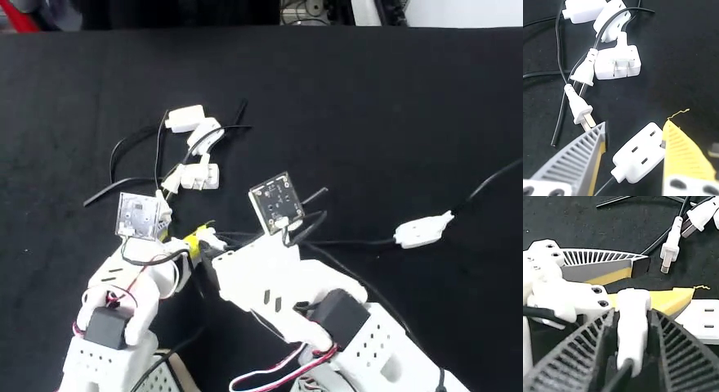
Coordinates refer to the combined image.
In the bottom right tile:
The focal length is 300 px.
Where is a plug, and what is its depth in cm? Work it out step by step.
Location: (634, 330)
Opposite edges: (617, 332), (647, 332)
Span in pixels = 647 - 617 = 30 px
True span ≈ 1.2 cm
Depth = focal length × true span / span in pixels = 300 × 1.2 / 30 = 12.0 cm
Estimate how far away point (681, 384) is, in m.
0.087
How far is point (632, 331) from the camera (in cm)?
11.8
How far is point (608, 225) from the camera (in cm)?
31.2
